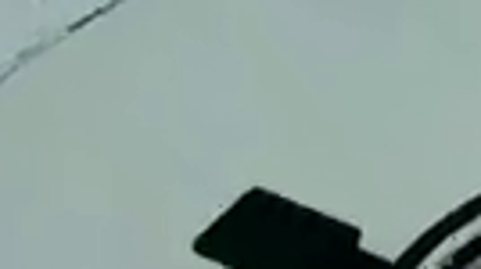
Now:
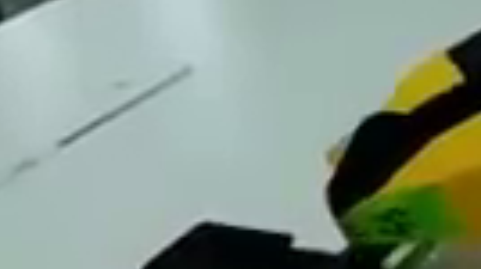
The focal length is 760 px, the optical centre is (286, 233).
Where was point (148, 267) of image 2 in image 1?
[200, 243]
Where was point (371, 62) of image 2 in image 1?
out of view
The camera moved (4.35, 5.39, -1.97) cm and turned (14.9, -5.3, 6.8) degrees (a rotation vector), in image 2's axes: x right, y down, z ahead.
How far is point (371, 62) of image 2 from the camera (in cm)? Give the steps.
In image 1: out of view, so can't triangulate
Depth by eye ~ 40.4 cm
